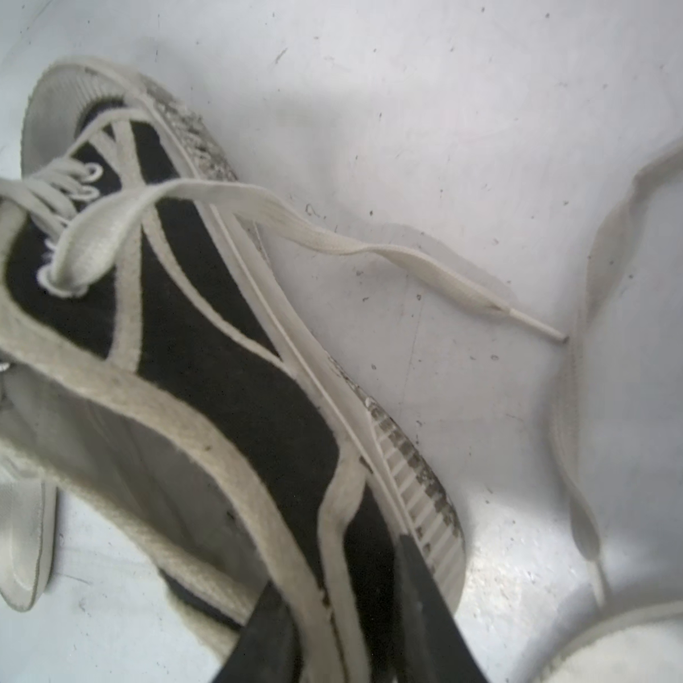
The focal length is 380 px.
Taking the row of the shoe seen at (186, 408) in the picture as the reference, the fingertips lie below it.
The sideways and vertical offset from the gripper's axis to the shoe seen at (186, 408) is 0.037 meters to the left and 0.038 meters up.
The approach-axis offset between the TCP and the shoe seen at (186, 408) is 0.006 meters.
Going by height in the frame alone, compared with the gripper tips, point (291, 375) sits higher.
